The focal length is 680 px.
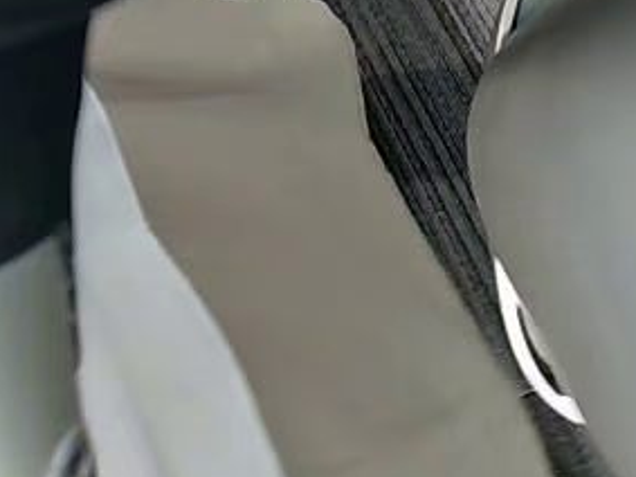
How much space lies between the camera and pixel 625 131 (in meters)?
0.12

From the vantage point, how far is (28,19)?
51 millimetres

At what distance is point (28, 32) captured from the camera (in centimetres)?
5.2

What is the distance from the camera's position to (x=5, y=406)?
0.237 feet

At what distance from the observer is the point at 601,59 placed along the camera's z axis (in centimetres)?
13.0

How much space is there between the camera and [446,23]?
594mm

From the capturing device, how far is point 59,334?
75mm

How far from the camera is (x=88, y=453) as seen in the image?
0.09m
